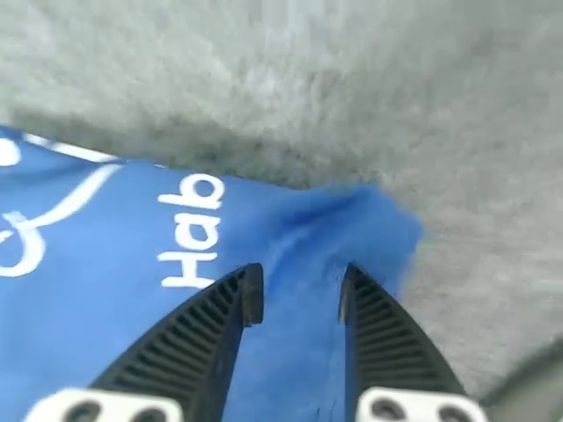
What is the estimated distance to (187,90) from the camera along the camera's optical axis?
0.153 m

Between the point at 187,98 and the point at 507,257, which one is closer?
the point at 187,98

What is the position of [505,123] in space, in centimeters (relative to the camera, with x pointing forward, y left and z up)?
(16.1, -8.7, 3.6)

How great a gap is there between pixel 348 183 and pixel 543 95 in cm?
8.3

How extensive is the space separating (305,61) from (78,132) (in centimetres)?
9.4

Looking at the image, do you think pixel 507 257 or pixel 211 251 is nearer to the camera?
pixel 211 251

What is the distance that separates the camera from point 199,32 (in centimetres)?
14.6

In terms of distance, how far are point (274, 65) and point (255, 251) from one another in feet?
0.233

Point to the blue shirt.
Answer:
[115,300]

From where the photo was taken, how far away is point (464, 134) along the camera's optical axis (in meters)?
0.162

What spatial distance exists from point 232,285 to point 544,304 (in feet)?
0.523

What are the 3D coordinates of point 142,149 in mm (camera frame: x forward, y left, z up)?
(162, 60, 25)

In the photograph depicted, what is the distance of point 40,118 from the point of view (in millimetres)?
157

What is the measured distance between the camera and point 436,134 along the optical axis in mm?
162

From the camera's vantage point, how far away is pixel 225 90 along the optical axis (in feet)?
0.504

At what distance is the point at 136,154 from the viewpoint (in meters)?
0.163

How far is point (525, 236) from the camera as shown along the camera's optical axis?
0.179 m
